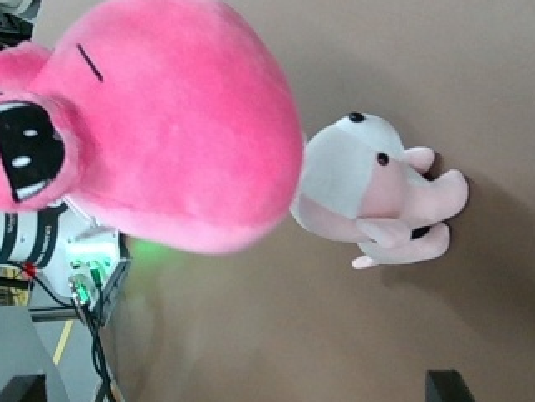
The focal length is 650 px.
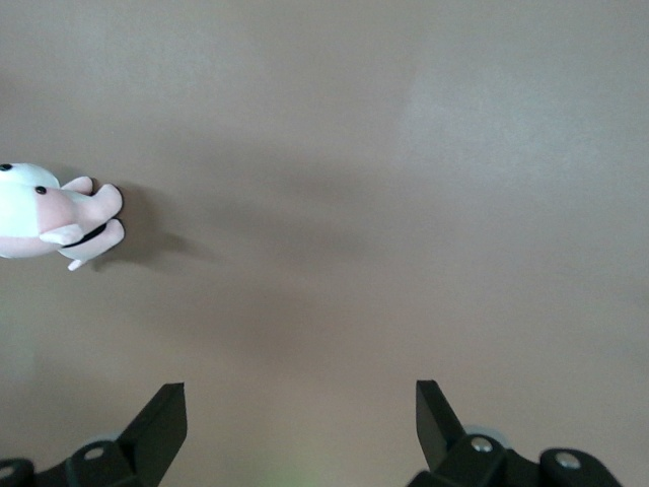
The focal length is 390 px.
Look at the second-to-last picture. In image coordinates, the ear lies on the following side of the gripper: right.
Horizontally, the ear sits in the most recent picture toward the left.
